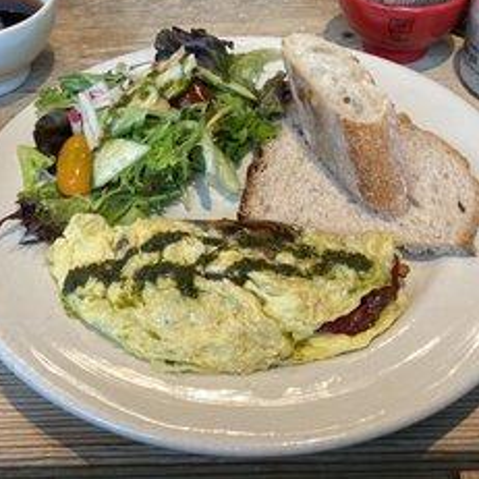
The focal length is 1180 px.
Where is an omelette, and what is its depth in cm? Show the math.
Location: (227, 289)
Opposite edges: (52, 276), (401, 301)
Span in the image = √((401 - 52)² + (301 - 276)²) = 350 px
Real span ≈ 16.4 cm
Distance from the camera = focal length × real span / span in the image = 1180 × 16.4 / 350 = 55.3 cm
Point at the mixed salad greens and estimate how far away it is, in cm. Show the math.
Location: (146, 133)
Opposite edges: (1, 222), (280, 73)
Span in the image = √((280 - 1)² + (222 - 73)²) = 316 px
Real span ≈ 17.6 cm
Distance from the camera = focal length × real span / span in the image = 1180 × 17.6 / 316 = 65.7 cm
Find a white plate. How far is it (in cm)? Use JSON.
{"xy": [287, 395], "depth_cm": 52.0}
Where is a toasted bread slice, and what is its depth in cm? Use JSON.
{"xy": [343, 214], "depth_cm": 62.0}
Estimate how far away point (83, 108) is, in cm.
66.5
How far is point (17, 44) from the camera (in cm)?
70.5
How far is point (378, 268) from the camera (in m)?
0.563
